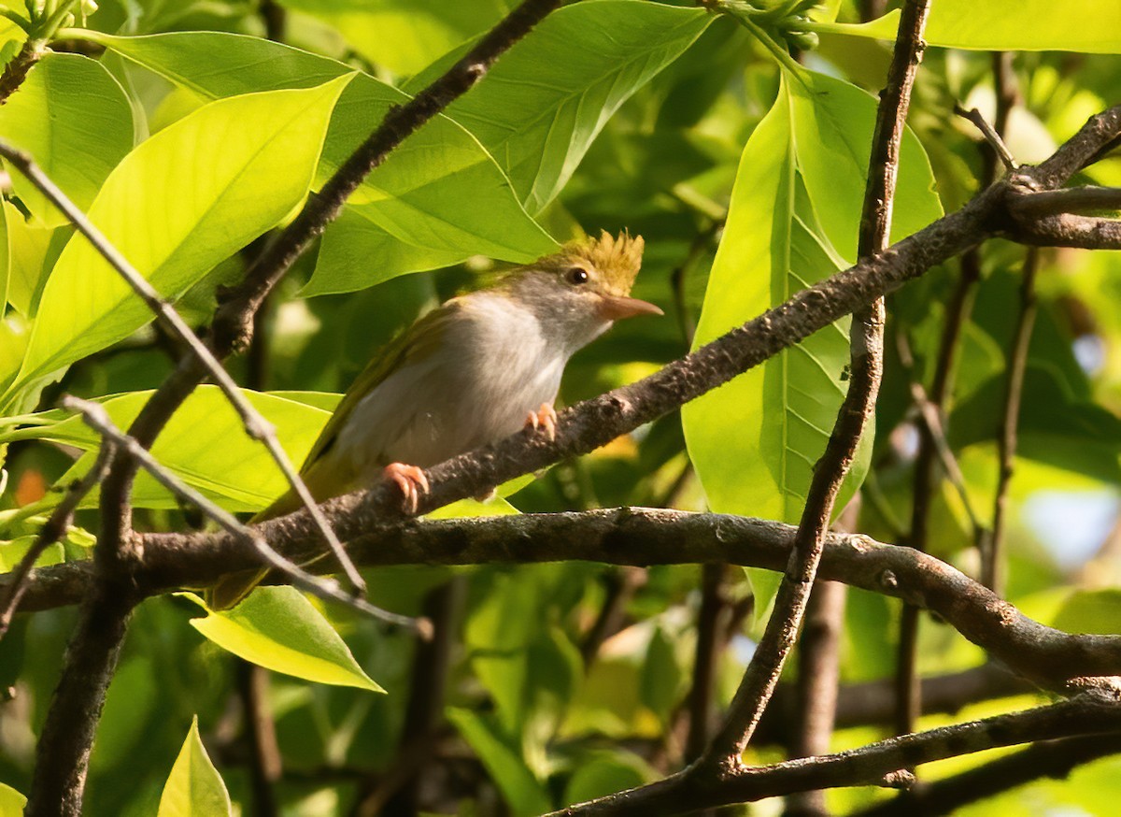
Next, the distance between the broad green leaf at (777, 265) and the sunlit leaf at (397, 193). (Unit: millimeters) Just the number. 92
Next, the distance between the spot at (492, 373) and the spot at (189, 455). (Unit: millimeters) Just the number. 133
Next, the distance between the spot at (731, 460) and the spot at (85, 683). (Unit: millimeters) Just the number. 153
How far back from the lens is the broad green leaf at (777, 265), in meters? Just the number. 0.460
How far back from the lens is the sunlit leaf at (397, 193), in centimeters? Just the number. 42.4
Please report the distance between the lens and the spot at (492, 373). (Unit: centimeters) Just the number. 55.5
